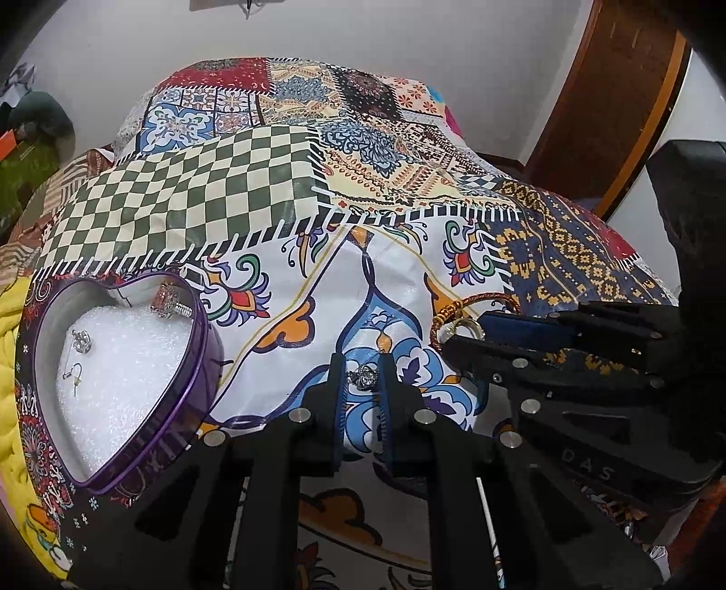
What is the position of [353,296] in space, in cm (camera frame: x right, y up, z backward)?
(-0.6, -0.2, -14.7)

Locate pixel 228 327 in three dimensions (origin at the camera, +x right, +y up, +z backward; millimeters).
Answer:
(-69, -18, -128)

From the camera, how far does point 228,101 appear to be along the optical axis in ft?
1.23

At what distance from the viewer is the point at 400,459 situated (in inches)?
2.60

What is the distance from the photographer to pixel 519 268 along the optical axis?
184 mm

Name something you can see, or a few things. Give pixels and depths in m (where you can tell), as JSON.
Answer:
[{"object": "small silver earring", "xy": [363, 377], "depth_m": 0.124}, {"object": "yellow cloth", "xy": [12, 327]}, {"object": "brown wooden door", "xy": [604, 91]}, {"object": "purple heart-shaped tin", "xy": [207, 359], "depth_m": 0.099}]

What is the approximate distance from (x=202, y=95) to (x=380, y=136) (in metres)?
0.37

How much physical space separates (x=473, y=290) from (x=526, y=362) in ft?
0.24

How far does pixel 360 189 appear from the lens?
0.575ft

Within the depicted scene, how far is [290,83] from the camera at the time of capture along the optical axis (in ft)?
1.49

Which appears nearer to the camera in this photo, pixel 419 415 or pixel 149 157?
pixel 419 415

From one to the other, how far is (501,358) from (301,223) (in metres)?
0.13

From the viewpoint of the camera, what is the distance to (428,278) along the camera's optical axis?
15.7 cm

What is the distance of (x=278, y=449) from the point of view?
0.06 meters

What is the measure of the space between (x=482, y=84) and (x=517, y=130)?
1.918 feet

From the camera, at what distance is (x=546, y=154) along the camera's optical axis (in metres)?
1.56

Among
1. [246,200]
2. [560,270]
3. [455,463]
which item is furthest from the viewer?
[560,270]

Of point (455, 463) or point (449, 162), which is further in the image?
point (449, 162)
